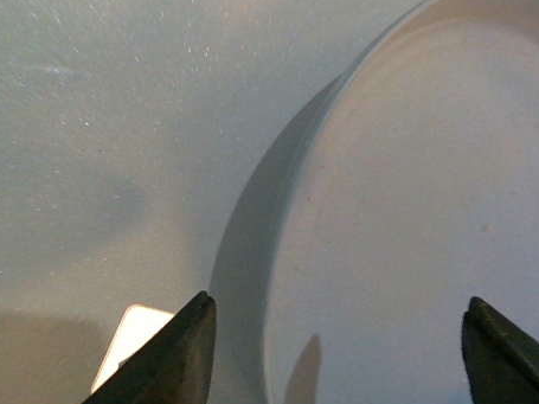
Operator question: is the plate @ <481, 159> to the gripper's left in this view?
a. Yes b. No
b.
How far does the arm still need to advance before the fingertips are even with the plate @ <481, 159>?
a. 8.4 centimeters b. 3.9 centimeters
a.
